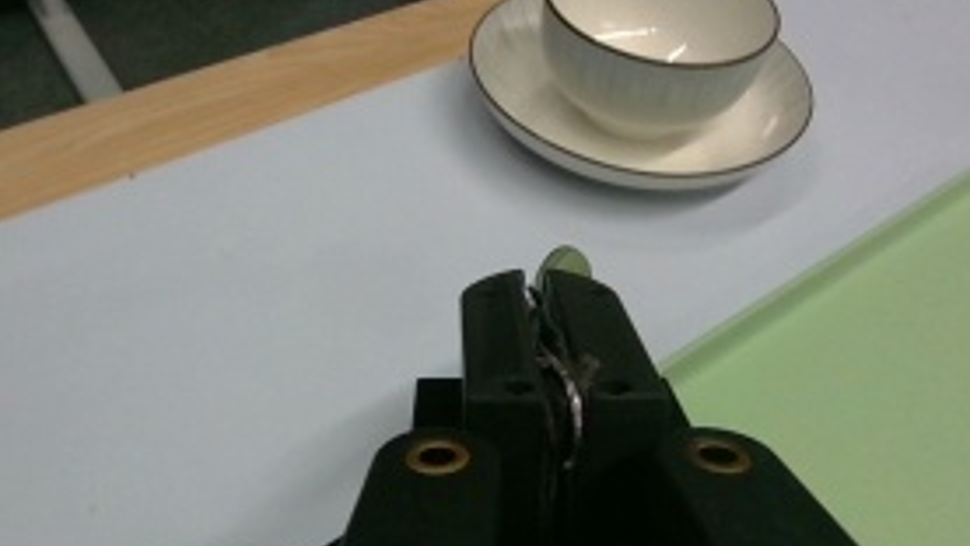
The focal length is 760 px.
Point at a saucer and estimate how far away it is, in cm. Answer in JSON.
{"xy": [779, 117], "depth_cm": 39.2}
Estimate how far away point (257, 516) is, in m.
0.26
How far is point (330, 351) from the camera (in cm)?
30.9
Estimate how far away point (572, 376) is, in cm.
9.0
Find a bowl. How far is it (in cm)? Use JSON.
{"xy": [660, 22], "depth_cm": 40.9}
